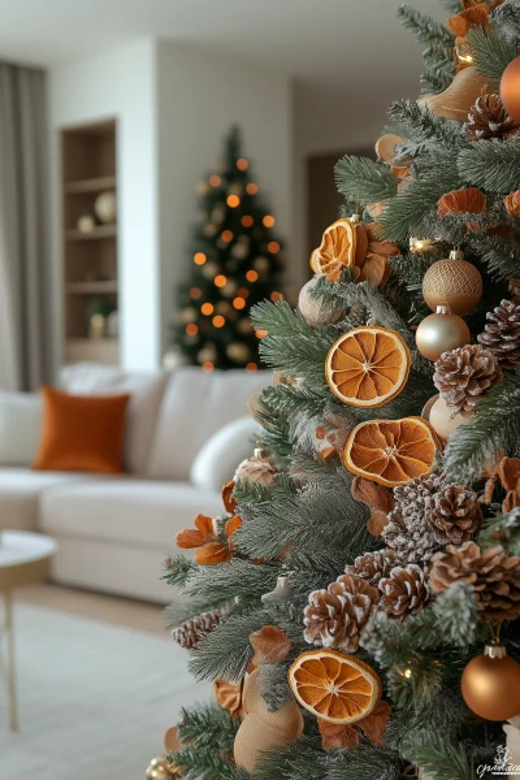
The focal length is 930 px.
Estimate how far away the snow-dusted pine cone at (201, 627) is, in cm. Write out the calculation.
Edge pixels: (177, 643), (223, 611)
Physical size ≈ 7.5 cm
Size in the image = sqrt((223 - 177)^2 + (643 - 611)^2) = 56 px
Depth = focal length * physical size / size in the image = 930 * 7.5 / 56 = 124.6 cm
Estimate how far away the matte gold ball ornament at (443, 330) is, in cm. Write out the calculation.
Edge pixels: (416, 345), (463, 320)
Physical size ≈ 5.8 cm
Size in the image = sqrt((463 - 416)^2 + (345 - 320)^2) = 53 px
Depth = focal length * physical size / size in the image = 930 * 5.8 / 53 = 101.8 cm
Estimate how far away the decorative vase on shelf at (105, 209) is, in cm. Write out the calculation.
Edge pixels: (105, 191), (105, 223)
Physical size ≈ 23.5 cm
Size in the image = 223 - 191 = 32 px
Depth = focal length * physical size / size in the image = 930 * 23.5 / 32 = 683.0 cm
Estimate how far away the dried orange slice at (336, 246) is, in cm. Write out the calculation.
Edge pixels: (336, 221), (336, 281)
Physical size ≈ 7.5 cm
Size in the image = 281 - 221 = 60 px
Depth = focal length * physical size / size in the image = 930 * 7.5 / 60 = 116.2 cm
